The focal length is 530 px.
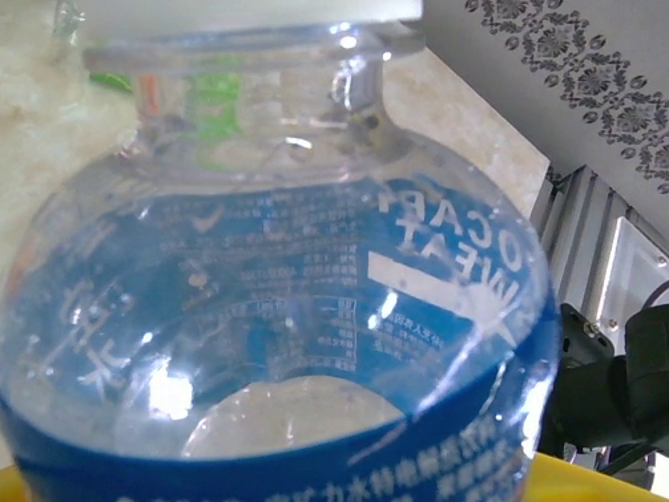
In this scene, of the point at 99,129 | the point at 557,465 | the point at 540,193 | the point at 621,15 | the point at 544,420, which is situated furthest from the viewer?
the point at 540,193

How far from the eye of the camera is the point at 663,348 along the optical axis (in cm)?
34.0

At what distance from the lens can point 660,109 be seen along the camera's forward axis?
0.56 m

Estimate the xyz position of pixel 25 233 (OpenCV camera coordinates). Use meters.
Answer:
(-0.172, -0.010, 0.280)

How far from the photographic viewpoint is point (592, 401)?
1.254ft

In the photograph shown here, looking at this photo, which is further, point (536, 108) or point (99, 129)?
point (536, 108)

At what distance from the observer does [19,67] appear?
331mm

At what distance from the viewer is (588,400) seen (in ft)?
1.26

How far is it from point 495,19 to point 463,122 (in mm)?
122

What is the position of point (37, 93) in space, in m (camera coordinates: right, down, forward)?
(-0.193, -0.103, 0.329)

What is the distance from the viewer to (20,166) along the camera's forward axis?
303 millimetres

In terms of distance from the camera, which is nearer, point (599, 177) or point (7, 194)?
point (7, 194)

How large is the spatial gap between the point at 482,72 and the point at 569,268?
24.4 centimetres

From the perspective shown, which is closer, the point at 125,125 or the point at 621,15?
the point at 125,125

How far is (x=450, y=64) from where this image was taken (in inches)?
24.51

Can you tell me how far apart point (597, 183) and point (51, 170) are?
578 mm

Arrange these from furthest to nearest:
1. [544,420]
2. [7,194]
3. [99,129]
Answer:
[544,420]
[99,129]
[7,194]

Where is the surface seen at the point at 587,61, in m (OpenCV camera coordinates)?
(0.259, -0.195, 0.560)

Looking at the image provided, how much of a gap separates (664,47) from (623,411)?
362mm

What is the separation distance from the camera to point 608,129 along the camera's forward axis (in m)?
0.59

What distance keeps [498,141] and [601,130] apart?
0.416ft

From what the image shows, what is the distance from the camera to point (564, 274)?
20.82 inches

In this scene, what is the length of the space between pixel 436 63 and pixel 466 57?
2.21 inches
